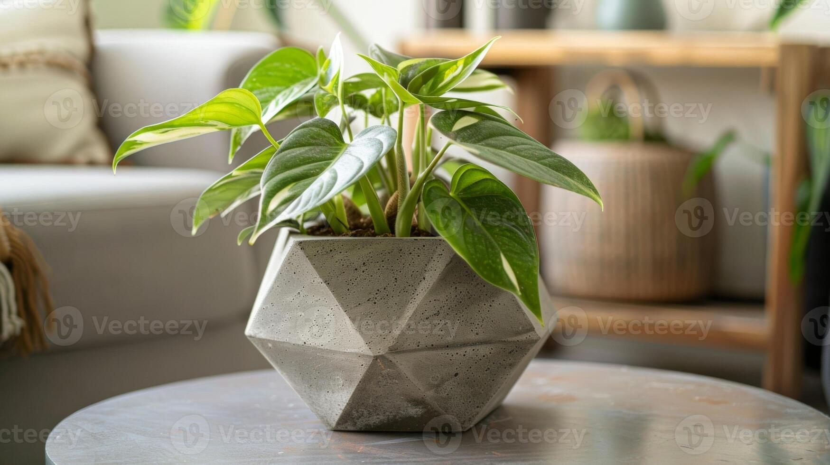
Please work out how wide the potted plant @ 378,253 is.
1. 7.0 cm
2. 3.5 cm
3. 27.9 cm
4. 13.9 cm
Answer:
3. 27.9 cm
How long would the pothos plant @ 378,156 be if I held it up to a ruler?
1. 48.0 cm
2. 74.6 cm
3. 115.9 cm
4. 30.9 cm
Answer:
4. 30.9 cm
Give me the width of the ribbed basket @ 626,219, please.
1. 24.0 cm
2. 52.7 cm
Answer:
1. 24.0 cm
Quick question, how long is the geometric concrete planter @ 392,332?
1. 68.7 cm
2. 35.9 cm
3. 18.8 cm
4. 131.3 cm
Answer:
3. 18.8 cm
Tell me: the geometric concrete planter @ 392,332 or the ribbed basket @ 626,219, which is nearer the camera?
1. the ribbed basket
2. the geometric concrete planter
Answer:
2. the geometric concrete planter
